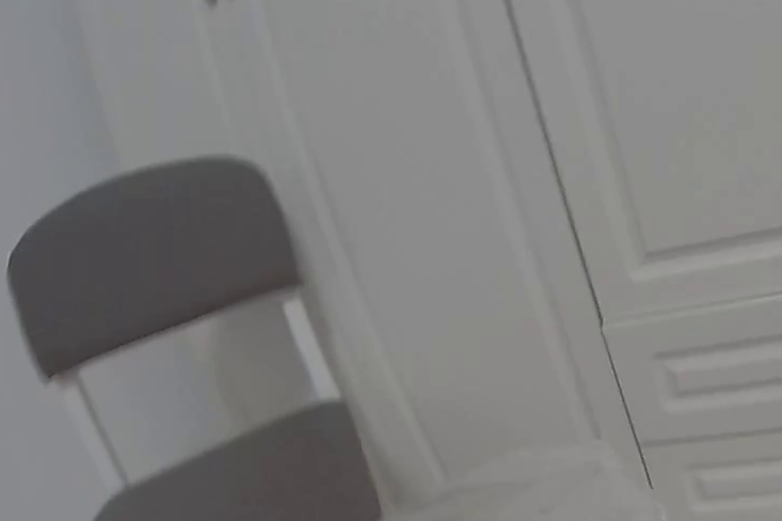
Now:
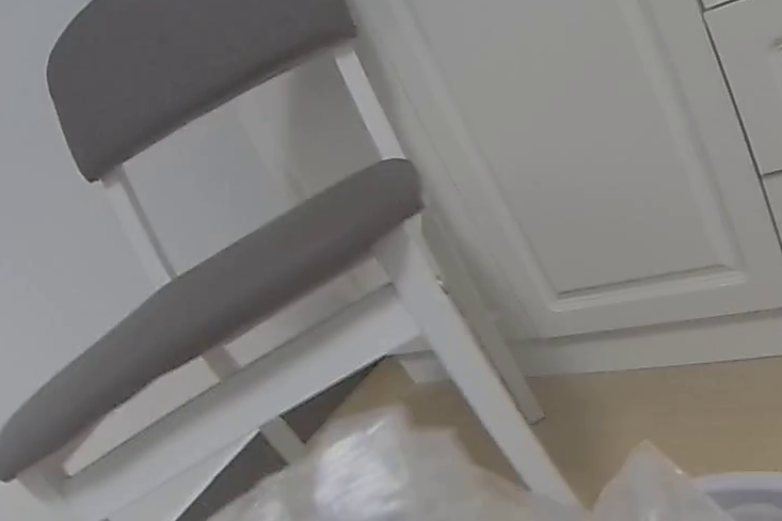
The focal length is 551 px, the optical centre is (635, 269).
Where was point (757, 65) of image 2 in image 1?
[641, 369]
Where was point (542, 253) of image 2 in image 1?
[450, 473]
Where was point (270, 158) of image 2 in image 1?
[198, 340]
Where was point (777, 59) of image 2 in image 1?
[657, 366]
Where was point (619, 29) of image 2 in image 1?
[531, 323]
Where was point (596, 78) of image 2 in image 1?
[509, 355]
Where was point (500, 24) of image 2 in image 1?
[431, 297]
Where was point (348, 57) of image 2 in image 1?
[293, 301]
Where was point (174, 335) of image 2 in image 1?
out of view
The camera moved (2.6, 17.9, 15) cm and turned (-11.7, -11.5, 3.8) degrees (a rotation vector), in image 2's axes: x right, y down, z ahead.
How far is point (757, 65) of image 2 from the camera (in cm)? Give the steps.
Same point in image 1: (641, 369)
Lens distortion: too large to triangulate
Estimated depth ≈ 52.0 cm
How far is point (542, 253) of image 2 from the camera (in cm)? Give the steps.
Same point in image 1: (450, 473)
Lens distortion: too large to triangulate
Estimated depth ≈ 75.1 cm
